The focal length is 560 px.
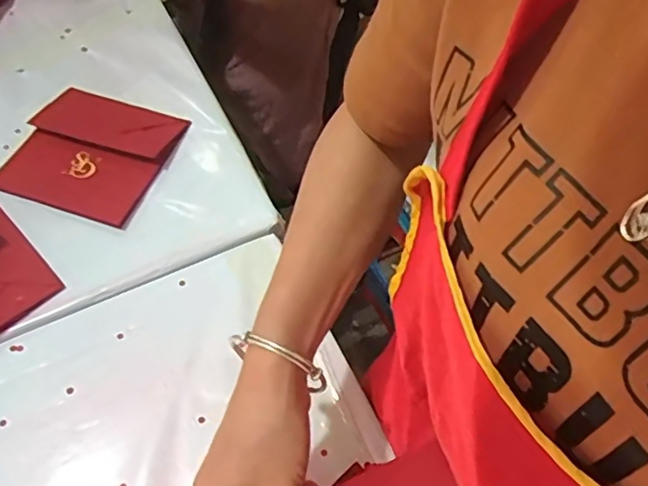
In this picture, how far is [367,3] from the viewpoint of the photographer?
795mm

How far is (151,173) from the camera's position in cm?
54.0

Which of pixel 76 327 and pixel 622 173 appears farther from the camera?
pixel 76 327

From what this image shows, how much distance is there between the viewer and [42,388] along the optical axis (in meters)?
0.446

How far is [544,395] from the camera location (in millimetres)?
170

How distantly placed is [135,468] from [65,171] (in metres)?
0.286

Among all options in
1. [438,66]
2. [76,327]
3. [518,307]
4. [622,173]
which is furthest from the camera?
[76,327]

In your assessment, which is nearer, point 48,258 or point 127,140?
point 48,258

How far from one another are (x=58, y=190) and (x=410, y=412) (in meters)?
0.376

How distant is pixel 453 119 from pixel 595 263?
81 millimetres

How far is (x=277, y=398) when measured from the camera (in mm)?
293

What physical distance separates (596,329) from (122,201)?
1.494 feet

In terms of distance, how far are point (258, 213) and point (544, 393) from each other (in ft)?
1.275

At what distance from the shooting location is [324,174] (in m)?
0.345

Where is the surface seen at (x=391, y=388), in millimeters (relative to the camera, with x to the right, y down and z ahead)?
(49, 106, 400)

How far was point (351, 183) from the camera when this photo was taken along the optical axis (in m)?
0.338

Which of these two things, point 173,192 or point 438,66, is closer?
point 438,66

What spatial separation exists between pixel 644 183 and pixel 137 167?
0.477m

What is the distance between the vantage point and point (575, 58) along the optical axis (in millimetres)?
159

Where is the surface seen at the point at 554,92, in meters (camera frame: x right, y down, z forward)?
(0.068, -0.044, 0.163)

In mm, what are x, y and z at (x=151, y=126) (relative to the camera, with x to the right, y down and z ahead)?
(-171, -116, 566)

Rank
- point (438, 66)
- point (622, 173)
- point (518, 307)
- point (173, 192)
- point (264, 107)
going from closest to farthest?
point (622, 173)
point (518, 307)
point (438, 66)
point (173, 192)
point (264, 107)

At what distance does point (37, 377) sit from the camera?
1.477ft
